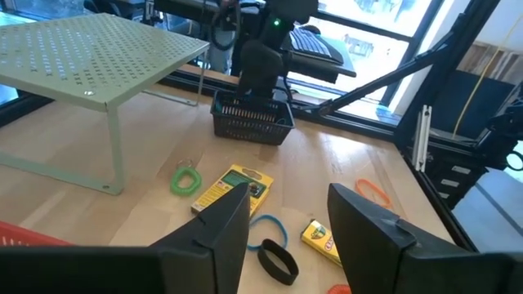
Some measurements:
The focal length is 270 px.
Q1. Align with the yellow crayon box @ [239, 175]: left or right?
A1. Left, as far as I can tell.

Q2. Tell me the sideways offset of the dark basket @ [255, 121] relative to the end effector. [cm] Round it.
A2. Best guess: 3cm to the left.

Q3. how far do I still have to push forward to be even with the yellow crayon box @ [239, 175]
[cm] Round it.
A3. Around 27cm to go.

Q4. How deep is the dark basket @ [255, 121] relative to the fingertips, in the gripper's pointing direction in cm? Round it.
A4. Around 36cm to go.

